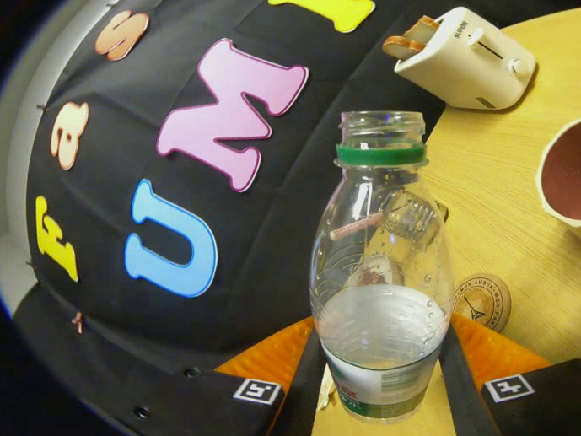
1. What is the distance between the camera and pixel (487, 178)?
280 mm
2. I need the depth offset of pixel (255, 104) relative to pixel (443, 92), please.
250 mm
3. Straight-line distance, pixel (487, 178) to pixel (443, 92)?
185 mm
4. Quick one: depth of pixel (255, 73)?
576 mm
